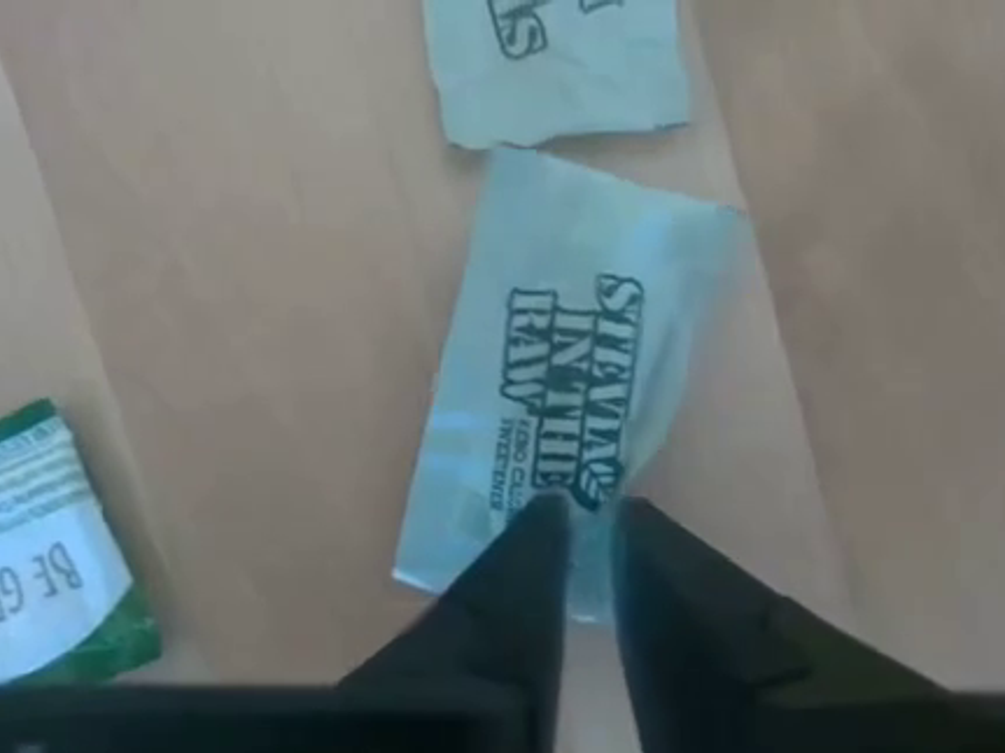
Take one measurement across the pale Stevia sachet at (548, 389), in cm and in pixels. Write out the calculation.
Actual size ~ 3.1 cm
Endpoints: (440, 361), (670, 422)
Size in the image = sqrt((670 - 440)**2 + (422 - 361)**2) = 238 px
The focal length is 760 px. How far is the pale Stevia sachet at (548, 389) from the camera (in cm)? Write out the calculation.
Distance = focal length * actual size / size in the image = 760 * 3.1 / 238 = 9.9 cm
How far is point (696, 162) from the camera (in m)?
0.096
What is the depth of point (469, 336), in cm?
9.6
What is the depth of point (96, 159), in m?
0.092
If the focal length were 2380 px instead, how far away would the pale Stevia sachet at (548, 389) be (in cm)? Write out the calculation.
Distance = focal length * actual size / size in the image = 2380 * 3.1 / 238 = 31.0 cm
